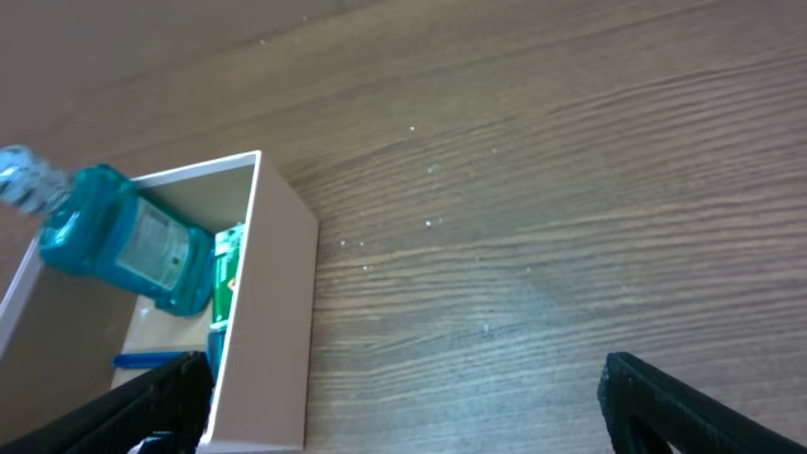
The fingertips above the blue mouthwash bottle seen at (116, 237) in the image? No.
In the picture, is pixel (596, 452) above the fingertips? No.
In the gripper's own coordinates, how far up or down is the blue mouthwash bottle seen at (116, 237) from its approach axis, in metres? Down: 0.053 metres.
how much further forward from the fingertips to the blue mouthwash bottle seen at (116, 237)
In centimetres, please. Approximately 17.8 centimetres.
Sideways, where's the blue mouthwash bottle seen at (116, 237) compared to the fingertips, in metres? Left: 0.197 metres.
